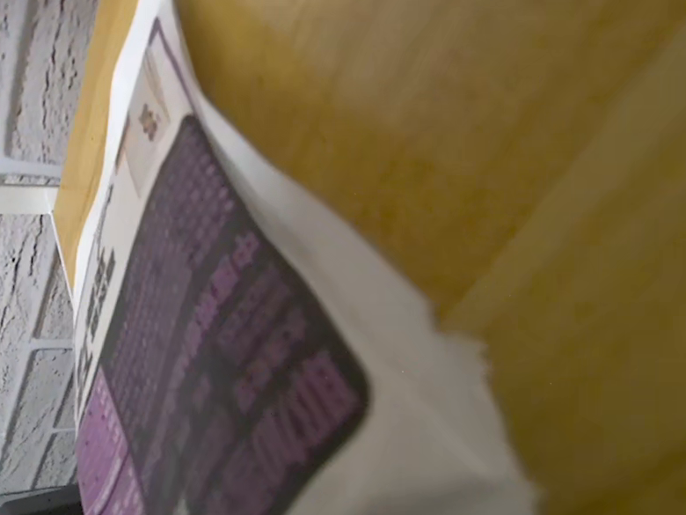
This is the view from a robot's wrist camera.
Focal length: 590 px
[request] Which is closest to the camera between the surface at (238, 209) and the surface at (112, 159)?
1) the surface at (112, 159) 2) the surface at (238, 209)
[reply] 2) the surface at (238, 209)
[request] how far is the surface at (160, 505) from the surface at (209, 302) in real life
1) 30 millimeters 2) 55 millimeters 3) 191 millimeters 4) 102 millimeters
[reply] 1) 30 millimeters
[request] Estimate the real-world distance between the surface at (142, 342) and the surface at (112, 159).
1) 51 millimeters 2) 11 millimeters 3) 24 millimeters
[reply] 1) 51 millimeters
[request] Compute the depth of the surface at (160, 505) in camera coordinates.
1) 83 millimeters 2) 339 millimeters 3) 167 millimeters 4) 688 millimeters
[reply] 1) 83 millimeters
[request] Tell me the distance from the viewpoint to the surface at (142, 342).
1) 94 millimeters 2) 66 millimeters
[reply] 1) 94 millimeters
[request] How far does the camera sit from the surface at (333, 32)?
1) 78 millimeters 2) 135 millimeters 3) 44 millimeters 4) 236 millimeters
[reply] 1) 78 millimeters
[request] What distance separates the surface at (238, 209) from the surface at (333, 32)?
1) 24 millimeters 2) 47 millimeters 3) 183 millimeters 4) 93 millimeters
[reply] 1) 24 millimeters
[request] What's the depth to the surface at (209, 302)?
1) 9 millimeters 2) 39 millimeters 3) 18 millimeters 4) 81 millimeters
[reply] 4) 81 millimeters
